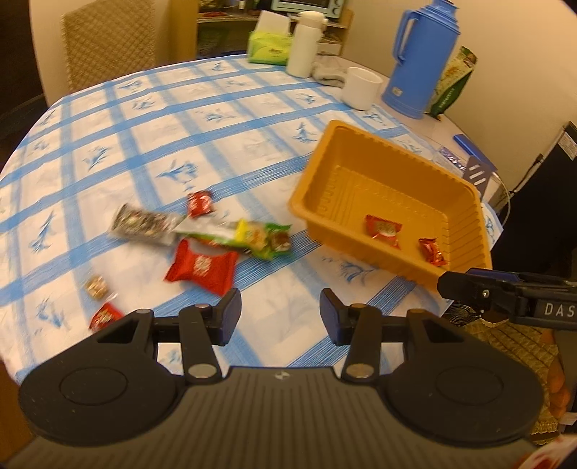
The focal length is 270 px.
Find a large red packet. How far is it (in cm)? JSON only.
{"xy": [202, 267], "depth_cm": 25.1}
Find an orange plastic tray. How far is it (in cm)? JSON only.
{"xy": [361, 148], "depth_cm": 39.2}
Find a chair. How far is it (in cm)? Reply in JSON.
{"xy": [108, 43], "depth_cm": 77.1}
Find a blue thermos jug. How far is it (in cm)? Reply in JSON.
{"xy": [420, 61], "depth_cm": 50.9}
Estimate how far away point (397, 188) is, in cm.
40.8
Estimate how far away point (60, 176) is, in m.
0.31
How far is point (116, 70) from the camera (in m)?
0.89
